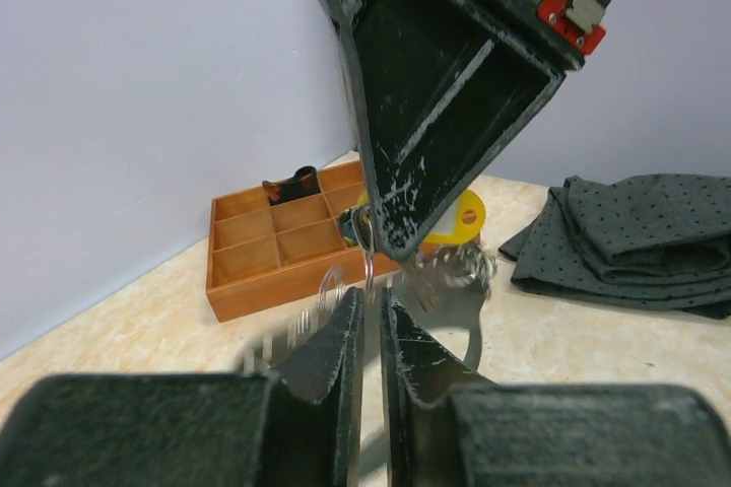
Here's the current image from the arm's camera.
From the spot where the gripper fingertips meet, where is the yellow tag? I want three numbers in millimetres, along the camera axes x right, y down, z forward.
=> (32, -26, 12)
